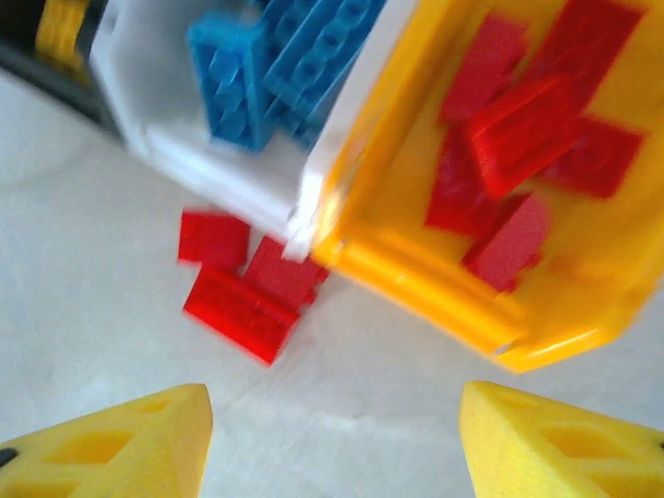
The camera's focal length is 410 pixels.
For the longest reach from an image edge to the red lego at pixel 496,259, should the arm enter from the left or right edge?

Left.

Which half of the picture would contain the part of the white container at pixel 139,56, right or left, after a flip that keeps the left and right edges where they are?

Left.

